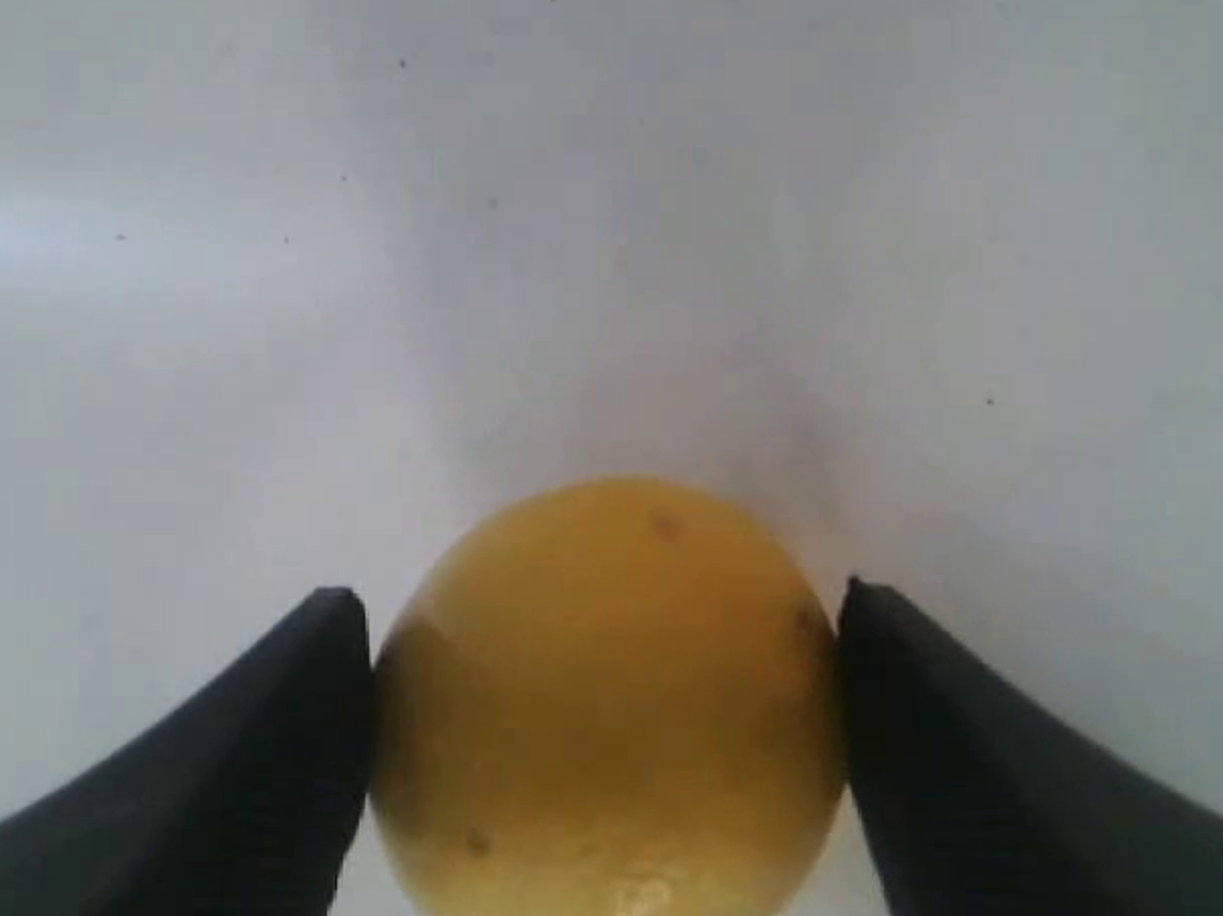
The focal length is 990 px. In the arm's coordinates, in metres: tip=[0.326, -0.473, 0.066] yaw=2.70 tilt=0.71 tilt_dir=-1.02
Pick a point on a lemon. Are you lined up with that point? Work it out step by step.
Lemon: pixel (606, 701)
Going straight down, the gripper lands at: (605, 657)
Error right in the picture ≈ 0.011 m
Error up in the picture ≈ 0.001 m
Picture right, in the arm's axes = (cos(yaw), sin(yaw)) = (cos(2.70), sin(2.70)) = (-0.904, 0.427)
Picture up, in the arm's axes = (-sin(yaw), cos(yaw)) = (-0.427, -0.904)
Move = error right × picture right + error up × picture up = 0.011 × (-0.904, 0.427) + 0.001 × (-0.427, -0.904) = (-0.010, 0.004) m
Target = tip + move = (0.326, -0.473) + (-0.010, 0.004) = (0.316, -0.469) m
Length of the move = √((-0.010)² + 0.004²) = 0.011 m
Lined up (within 0.02 m)? 0.011 < 0.02, so yes
